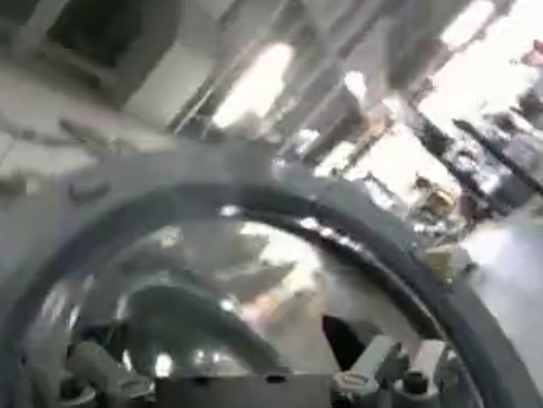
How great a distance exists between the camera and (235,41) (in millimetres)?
6408

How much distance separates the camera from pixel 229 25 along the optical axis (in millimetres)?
6107

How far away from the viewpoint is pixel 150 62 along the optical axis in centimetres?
514.6

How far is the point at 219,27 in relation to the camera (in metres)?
6.006

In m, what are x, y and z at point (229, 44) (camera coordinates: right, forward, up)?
(-0.534, 6.340, 1.937)

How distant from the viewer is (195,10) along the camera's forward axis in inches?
209.81

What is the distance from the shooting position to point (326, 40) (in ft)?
24.207

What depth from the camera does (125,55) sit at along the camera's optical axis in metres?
5.210

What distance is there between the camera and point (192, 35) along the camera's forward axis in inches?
210.60

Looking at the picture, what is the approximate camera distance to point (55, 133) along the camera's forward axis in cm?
346.9
